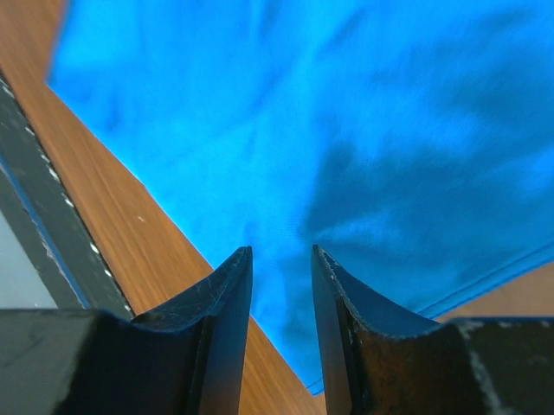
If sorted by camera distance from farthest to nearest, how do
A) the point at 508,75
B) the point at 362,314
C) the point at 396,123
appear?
the point at 396,123 → the point at 508,75 → the point at 362,314

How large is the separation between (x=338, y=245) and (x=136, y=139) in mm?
134

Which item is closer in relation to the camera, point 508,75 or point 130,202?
point 508,75

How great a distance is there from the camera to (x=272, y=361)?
8.98 inches

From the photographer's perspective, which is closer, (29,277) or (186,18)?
(186,18)

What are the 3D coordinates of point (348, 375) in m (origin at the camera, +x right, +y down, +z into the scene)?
(0.013, 0.032, 0.067)

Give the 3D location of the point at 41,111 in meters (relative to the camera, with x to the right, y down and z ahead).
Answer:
(-0.178, -0.074, 0.247)

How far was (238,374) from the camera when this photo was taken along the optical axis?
108 millimetres

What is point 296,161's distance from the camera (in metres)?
0.160

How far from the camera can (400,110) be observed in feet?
0.431

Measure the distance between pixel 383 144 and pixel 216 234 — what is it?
0.110 metres

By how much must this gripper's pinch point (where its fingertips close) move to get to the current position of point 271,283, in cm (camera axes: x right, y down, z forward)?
(-0.6, 2.2, 4.5)

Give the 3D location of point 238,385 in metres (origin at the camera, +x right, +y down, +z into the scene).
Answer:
(-0.015, 0.056, 0.110)

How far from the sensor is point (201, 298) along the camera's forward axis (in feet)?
0.288

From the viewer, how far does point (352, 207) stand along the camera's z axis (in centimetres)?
15.5

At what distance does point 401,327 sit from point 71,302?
374 mm

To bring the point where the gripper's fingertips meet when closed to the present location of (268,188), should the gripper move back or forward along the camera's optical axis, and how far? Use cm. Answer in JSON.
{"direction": "forward", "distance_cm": 2.4}

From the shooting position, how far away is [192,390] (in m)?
0.063

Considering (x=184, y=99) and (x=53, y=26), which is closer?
(x=184, y=99)

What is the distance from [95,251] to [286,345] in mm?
184

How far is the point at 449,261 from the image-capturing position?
0.141 metres

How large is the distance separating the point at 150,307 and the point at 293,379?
13.1 cm

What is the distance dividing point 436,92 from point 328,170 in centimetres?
5.3

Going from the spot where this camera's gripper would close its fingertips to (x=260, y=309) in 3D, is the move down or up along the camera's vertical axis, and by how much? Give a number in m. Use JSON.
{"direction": "down", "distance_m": 0.040}

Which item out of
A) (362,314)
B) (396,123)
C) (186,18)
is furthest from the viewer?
(186,18)

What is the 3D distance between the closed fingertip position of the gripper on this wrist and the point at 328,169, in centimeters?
4.4

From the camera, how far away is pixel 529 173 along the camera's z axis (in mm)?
119
